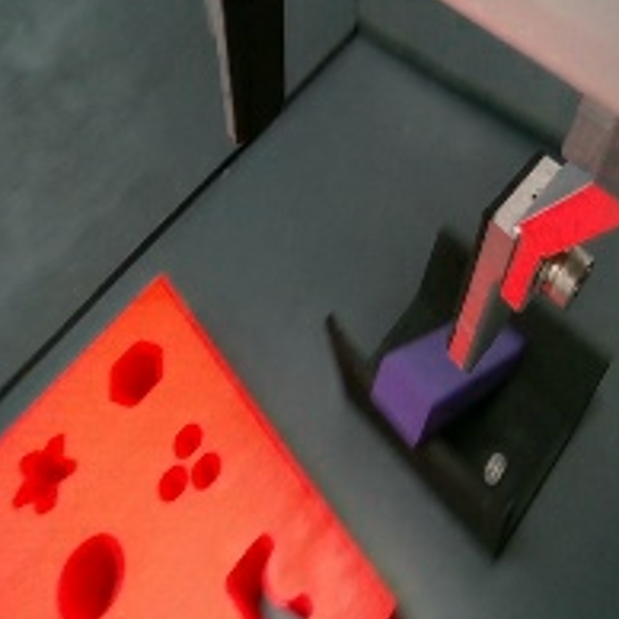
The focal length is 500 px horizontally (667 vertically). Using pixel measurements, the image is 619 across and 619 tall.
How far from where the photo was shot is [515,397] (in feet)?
1.009

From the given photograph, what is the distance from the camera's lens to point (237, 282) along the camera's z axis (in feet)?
1.324

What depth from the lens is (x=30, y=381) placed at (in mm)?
406

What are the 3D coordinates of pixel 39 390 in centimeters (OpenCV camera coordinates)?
(-21.5, 4.9, 40.0)

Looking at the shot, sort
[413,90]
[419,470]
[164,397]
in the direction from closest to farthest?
[419,470] → [164,397] → [413,90]

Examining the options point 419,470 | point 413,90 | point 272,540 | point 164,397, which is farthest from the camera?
point 413,90

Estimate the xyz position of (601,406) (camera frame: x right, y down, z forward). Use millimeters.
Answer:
(179, 45, 301)

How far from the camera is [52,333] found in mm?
414

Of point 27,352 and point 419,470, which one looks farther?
point 27,352

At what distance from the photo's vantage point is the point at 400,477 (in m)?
0.310

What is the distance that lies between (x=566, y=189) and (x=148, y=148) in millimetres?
380

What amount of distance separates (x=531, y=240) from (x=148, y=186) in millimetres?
370

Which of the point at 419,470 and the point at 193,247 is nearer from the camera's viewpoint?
the point at 419,470

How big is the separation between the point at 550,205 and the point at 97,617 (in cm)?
29.0

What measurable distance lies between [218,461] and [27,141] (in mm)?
261

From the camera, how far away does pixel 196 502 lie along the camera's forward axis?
27.9 centimetres

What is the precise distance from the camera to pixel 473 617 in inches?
10.61

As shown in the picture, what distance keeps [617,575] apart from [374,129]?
0.309 m

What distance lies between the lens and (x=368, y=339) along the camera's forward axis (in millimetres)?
356

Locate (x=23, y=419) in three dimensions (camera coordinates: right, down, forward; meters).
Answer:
(-0.188, 0.054, 0.330)

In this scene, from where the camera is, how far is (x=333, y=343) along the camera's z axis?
0.291 m

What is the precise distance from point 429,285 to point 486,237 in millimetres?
215
